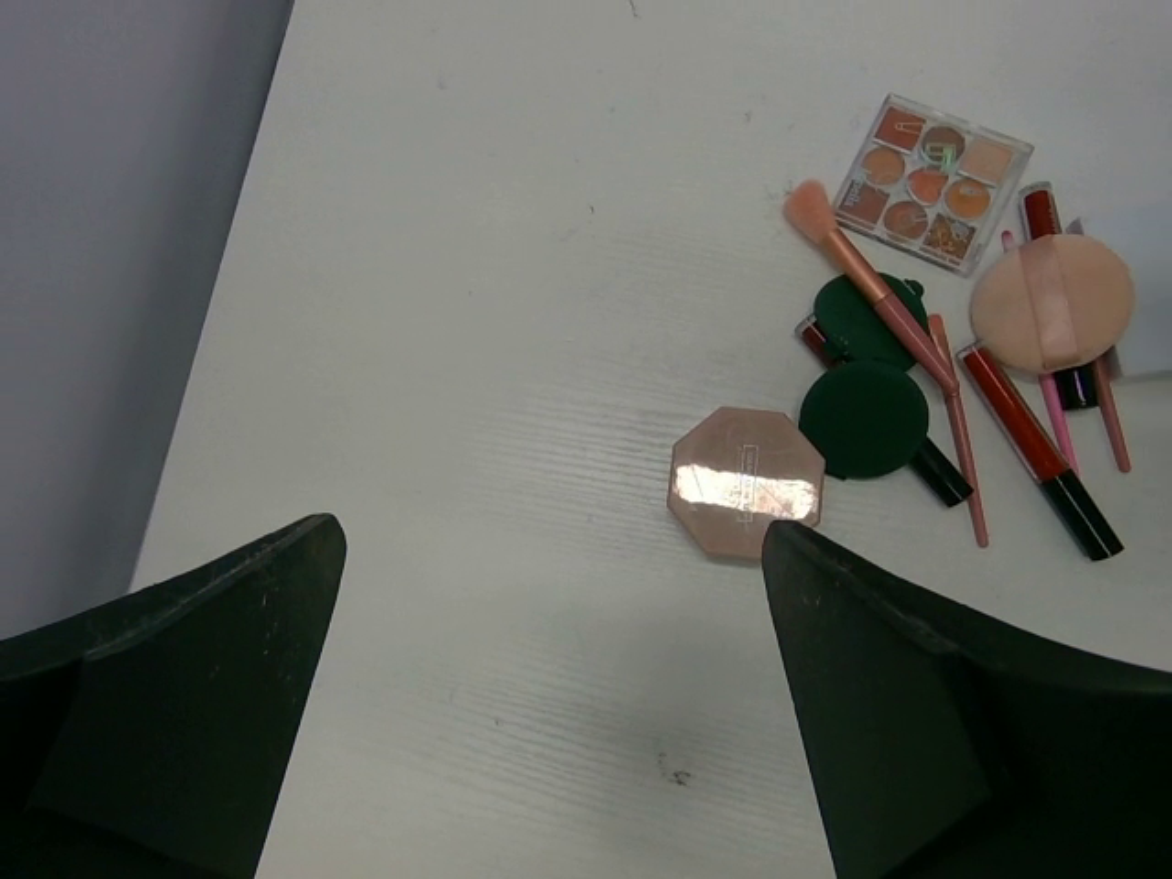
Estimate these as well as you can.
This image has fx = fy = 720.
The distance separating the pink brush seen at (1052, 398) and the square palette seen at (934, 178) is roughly 0.11 metres.
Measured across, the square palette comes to 0.07 metres.
